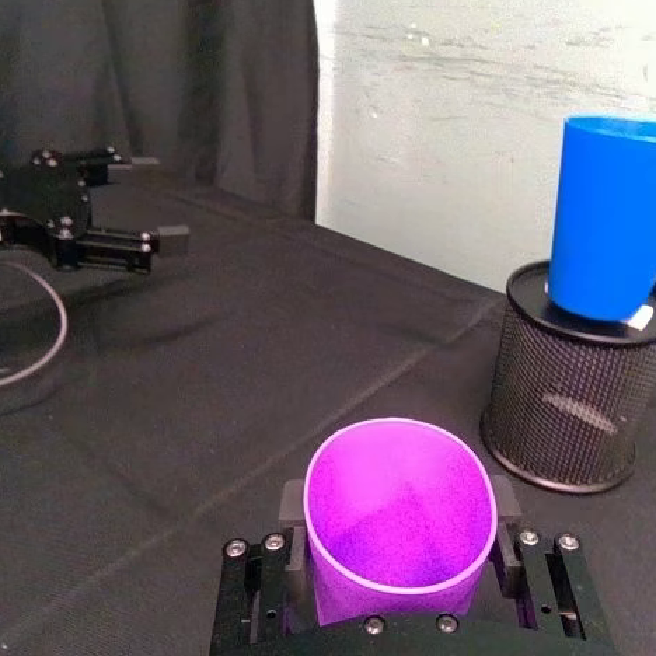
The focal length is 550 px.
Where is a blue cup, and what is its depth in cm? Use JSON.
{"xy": [631, 178], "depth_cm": 21.1}
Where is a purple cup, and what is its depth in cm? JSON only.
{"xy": [398, 494], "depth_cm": 17.0}
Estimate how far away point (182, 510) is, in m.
0.272
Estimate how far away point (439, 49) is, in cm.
77.3
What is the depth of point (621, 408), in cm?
26.3
